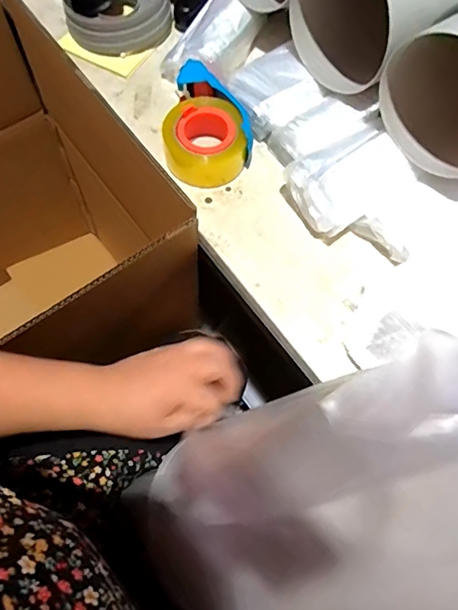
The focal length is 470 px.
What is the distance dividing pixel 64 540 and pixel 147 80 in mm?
598

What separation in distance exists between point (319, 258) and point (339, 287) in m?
0.05

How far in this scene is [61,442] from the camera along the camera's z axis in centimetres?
47.2

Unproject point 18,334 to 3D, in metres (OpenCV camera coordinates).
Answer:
(-0.204, 0.028, 0.458)

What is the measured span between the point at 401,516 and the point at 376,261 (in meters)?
0.37

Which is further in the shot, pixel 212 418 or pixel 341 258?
pixel 341 258

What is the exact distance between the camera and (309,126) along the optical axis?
0.60 metres

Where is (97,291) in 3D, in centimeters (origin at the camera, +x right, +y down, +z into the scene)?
(-13.7, -1.5, 49.5)

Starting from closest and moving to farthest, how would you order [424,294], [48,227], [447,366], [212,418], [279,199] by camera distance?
[447,366]
[212,418]
[424,294]
[279,199]
[48,227]

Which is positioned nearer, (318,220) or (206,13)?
(318,220)

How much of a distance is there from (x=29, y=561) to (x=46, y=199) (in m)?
0.92

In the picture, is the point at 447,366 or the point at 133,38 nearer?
the point at 447,366

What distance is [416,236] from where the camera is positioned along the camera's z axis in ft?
1.86

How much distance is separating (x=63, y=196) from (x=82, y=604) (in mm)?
951

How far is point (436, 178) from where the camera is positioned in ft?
1.89

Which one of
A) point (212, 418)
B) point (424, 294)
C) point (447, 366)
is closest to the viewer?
point (447, 366)

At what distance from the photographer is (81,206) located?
3.672ft

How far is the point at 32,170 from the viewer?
942 millimetres

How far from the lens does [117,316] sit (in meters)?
0.57

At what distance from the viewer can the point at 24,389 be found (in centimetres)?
38.0

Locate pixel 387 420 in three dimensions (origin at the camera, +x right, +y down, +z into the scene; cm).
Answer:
(7.1, 5.1, 21.5)

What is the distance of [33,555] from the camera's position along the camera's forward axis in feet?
0.83

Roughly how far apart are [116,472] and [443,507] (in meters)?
0.32
